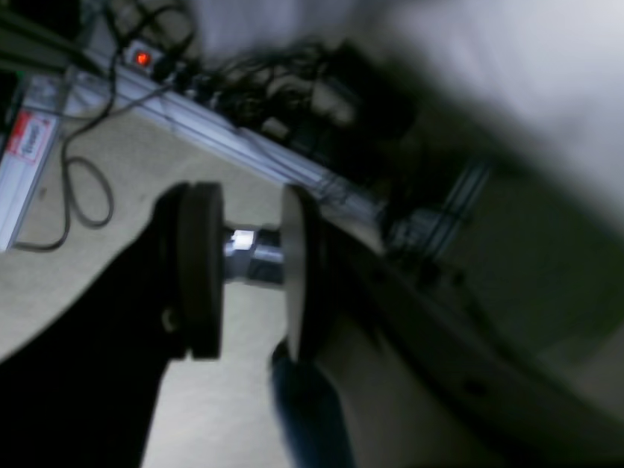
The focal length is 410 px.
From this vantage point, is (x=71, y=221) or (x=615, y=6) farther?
(x=71, y=221)

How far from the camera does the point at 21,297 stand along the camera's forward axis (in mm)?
794

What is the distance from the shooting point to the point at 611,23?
0.409ft

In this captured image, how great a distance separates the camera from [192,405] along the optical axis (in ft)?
3.17

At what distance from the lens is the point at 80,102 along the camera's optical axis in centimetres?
66.1

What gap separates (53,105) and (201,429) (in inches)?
31.90

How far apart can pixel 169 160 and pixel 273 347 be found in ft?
1.64

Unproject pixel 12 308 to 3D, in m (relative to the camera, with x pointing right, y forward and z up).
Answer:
(-0.647, 0.795, -0.161)

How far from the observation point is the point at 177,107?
26.74 inches

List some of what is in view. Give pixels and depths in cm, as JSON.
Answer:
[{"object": "red light", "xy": [142, 58], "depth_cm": 64.1}]

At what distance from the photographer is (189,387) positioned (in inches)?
37.29

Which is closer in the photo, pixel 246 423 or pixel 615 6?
pixel 615 6

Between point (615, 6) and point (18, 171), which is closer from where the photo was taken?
point (615, 6)

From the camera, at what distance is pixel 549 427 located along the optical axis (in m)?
0.05

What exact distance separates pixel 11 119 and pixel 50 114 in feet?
0.21

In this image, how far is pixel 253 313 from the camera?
94.0cm

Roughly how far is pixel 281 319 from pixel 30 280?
22.11 inches

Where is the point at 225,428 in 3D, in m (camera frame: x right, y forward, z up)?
(-0.223, 1.012, -0.499)
